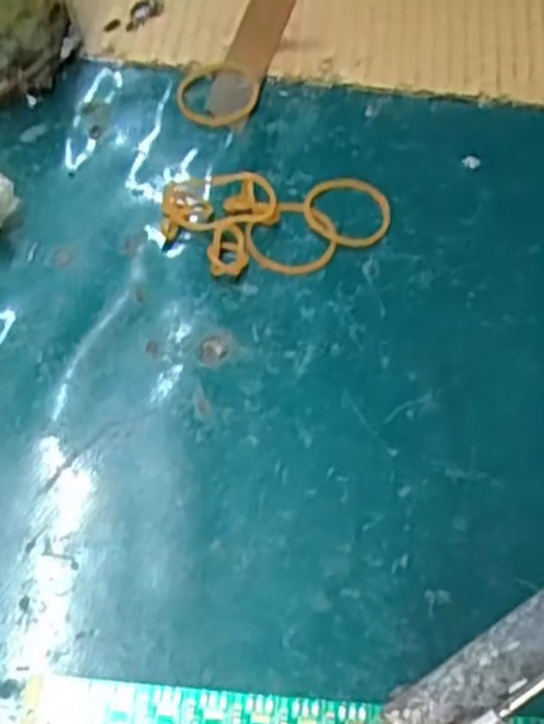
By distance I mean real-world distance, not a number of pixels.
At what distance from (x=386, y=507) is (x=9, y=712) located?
12.0cm

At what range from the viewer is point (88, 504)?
24.1 centimetres

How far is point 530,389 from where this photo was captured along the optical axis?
0.279 meters

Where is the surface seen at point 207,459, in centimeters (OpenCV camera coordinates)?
(-2.0, 3.0, 25.4)

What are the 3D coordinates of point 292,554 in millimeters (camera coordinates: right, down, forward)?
(6, 55, 238)

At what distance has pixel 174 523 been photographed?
241 mm

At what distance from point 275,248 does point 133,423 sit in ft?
0.280

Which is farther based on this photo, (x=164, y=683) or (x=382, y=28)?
(x=382, y=28)

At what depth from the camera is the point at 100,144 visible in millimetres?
327

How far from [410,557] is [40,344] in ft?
0.442

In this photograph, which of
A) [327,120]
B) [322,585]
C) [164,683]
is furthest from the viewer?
[327,120]

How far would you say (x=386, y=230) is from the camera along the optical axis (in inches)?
12.31

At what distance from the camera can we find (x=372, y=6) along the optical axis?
376mm

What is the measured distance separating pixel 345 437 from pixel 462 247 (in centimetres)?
9.1

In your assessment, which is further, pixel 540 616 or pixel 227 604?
pixel 227 604

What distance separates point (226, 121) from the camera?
33.9 cm

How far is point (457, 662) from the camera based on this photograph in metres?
0.179

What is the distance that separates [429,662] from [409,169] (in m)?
0.187

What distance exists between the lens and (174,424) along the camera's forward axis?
0.261 m

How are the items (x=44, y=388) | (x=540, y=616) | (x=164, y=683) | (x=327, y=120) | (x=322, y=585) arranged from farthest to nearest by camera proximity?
(x=327, y=120), (x=44, y=388), (x=322, y=585), (x=164, y=683), (x=540, y=616)

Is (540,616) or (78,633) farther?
(78,633)

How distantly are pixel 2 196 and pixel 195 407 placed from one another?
100mm

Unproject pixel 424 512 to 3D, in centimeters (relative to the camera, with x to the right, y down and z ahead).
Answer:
(4.4, 4.4, 24.9)
